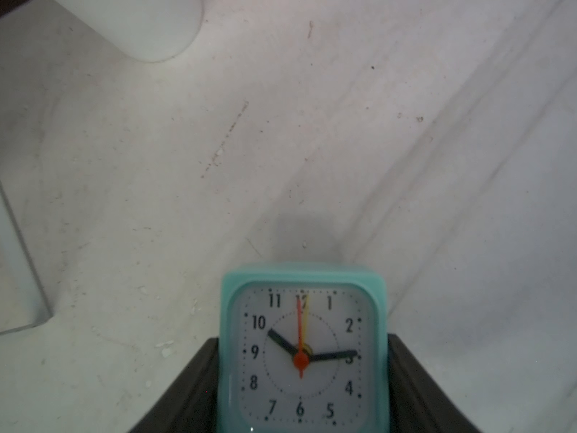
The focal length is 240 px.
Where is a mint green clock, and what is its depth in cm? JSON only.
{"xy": [302, 319], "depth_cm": 8.4}
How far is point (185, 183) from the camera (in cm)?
15.4
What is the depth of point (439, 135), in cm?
14.5
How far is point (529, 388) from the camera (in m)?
0.123
